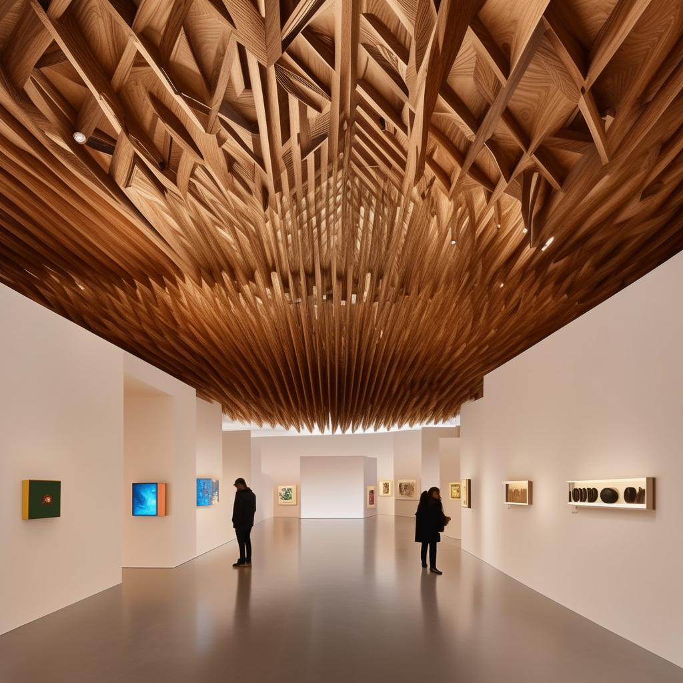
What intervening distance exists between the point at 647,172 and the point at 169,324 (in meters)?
7.91

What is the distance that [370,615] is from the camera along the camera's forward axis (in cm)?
630

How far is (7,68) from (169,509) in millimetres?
6686

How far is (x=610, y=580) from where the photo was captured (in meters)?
5.67

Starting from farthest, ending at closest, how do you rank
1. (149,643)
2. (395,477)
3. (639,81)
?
(395,477) → (149,643) → (639,81)

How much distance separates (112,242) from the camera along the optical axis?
25.5 ft

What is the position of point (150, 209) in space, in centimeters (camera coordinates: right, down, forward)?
(-195, -135, 661)

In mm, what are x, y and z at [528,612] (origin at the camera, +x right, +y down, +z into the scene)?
(1848, 2678, 6391)

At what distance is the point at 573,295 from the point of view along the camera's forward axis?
10219 millimetres

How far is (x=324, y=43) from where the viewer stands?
4223 mm

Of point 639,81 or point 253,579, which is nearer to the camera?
point 639,81

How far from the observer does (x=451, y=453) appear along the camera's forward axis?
1559 cm

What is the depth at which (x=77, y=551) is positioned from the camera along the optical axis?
6875 mm

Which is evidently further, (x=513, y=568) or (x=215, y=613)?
(x=513, y=568)

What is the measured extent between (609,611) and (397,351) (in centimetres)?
816

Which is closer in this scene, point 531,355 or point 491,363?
point 531,355

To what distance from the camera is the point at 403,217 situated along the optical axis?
6.78m

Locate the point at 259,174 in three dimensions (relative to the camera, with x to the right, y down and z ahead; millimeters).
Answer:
(-738, -1497, 5797)

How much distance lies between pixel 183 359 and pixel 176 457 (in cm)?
459

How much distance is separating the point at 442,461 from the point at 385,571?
6.52 m

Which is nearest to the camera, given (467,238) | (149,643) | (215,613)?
(149,643)

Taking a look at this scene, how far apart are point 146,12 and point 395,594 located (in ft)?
20.6

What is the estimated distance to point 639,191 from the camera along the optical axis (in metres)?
6.38
